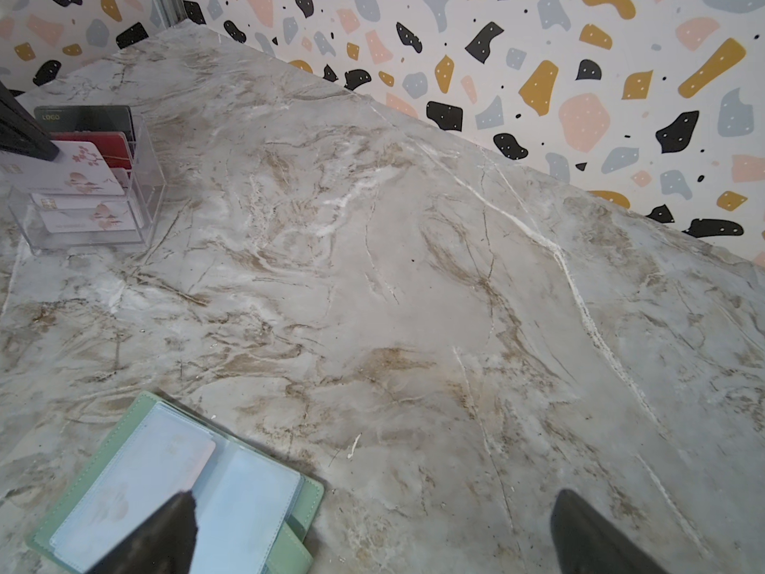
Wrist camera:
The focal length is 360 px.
Counting sideways only, which of the sleeve at (252, 522) or the white-pink card at (86, 165) sits farther from the left side of the frame?
(a) the sleeve (b) the white-pink card
(a)

When the sleeve at (252, 522) is spotted after the white-pink card at (86, 165) during a straight side-to-side glance across the photo, toward which side, left or right, is the glance moving?
(a) left (b) right
(b)

